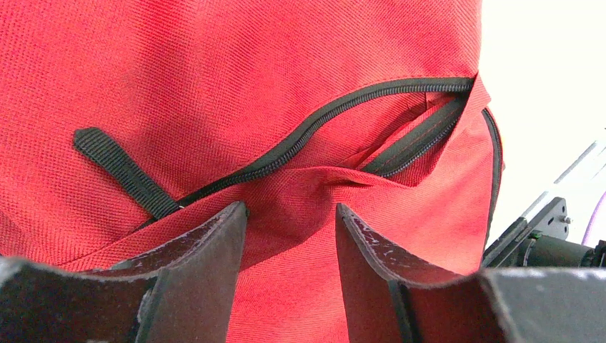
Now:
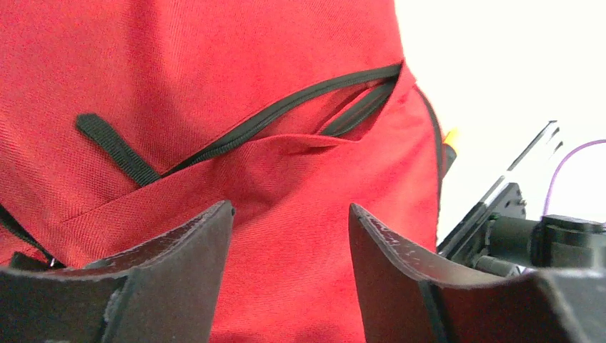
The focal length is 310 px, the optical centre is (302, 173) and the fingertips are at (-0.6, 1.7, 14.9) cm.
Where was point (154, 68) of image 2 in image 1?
[172, 69]
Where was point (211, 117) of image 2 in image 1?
[242, 132]
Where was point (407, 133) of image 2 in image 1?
[466, 153]
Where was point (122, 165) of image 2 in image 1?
[131, 190]
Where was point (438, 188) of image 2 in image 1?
[490, 212]
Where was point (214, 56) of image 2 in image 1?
[248, 57]
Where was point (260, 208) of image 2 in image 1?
[290, 242]
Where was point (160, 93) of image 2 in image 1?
[178, 103]
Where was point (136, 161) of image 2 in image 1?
[148, 185]
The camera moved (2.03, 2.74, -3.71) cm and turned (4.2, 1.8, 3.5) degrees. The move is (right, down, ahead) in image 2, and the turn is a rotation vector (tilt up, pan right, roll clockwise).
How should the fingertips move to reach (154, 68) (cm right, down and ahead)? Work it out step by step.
Match in image 1: (172, 69)
Lens distortion: small
Corrected for the turn = (172, 69) rotated by (-4.2, -1.8, -3.5) degrees = (158, 101)
Shift in y = 101 - 68 = 33 px
Pixels from centre = 101 - 173 = -72 px
Depth = (focal length * move down - pixels from centre * move ahead) / shift = (310 * 2.74 - (-72) * (-3.71)) / 33 = (849.4 - 267.12) / 33 = 582.28 / 33 = 17.6 cm
Right of the camera = (x - centre x) * depth / focal length = (154 - 302) * 17.6 / 310 = -8.4 cm
Down from the camera = (y - centre y) * depth / focal length = (68 - 173) * 17.6 / 310 = -6.0 cm
Offset = (right, down, depth) - fingertips = (-8.4, -6.0, 17.6) - (-0.6, 1.7, 14.9) = (-7.8, -7.7, 2.7) cm
Would closing now pinch that exact spot? no
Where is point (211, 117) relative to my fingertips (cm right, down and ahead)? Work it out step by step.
Match in image 1: (242, 132)
Lens distortion: small
Corrected for the turn = (242, 132) rotated by (-4.2, -1.8, -3.5) degrees = (231, 159)
Shift in y = 159 - 117 = 42 px
Pixels from centre = 159 - 173 = -14 px
Depth = (focal length * move down - pixels from centre * move ahead) / shift = (310 * 2.74 - (-14) * (-3.71)) / 42 = (849.4 - 51.94) / 42 = 797.46 / 42 = 19.0 cm
Right of the camera = (x - centre x) * depth / focal length = (211 - 302) * 19.0 / 310 = -5.6 cm
Down from the camera = (y - centre y) * depth / focal length = (117 - 173) * 19.0 / 310 = -3.4 cm
Offset = (right, down, depth) - fingertips = (-5.6, -3.4, 19.0) - (-0.6, 1.7, 14.9) = (-5.0, -5.1, 4.1) cm
Would closing now pinch that exact spot? no
